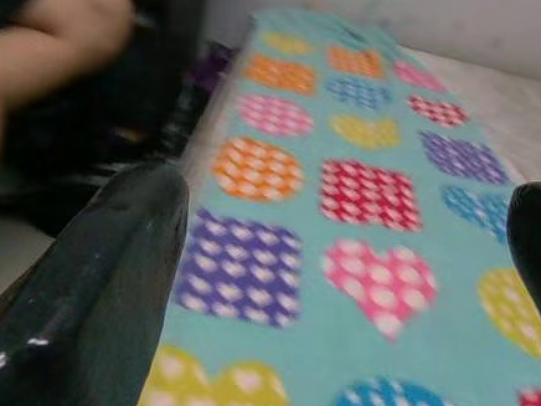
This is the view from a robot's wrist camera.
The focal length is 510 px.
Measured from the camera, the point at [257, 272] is 0.494 m away.
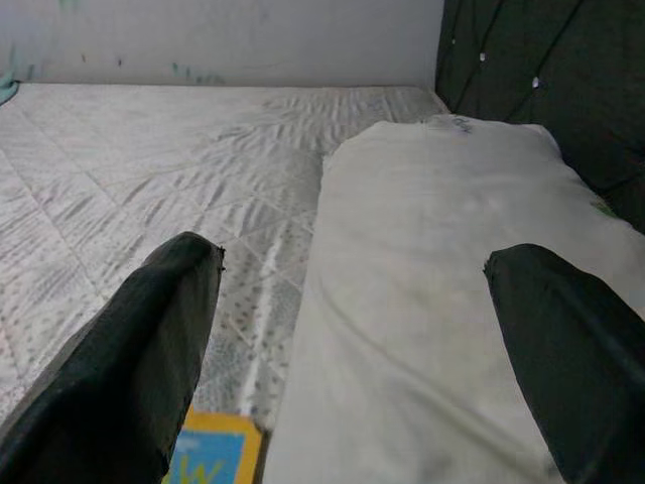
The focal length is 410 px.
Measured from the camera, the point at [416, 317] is 0.260 m away.
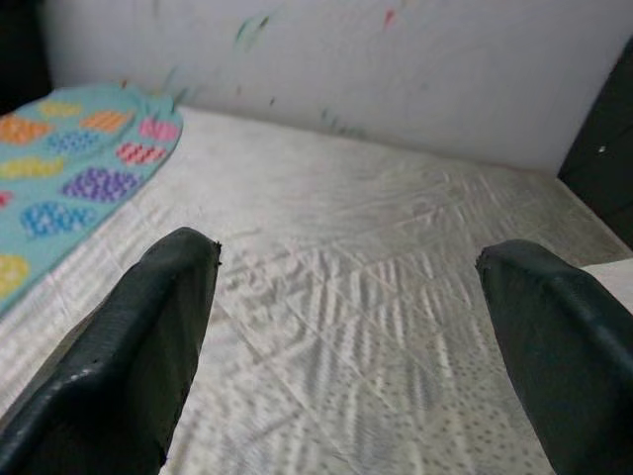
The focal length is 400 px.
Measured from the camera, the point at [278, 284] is 0.697 m away.
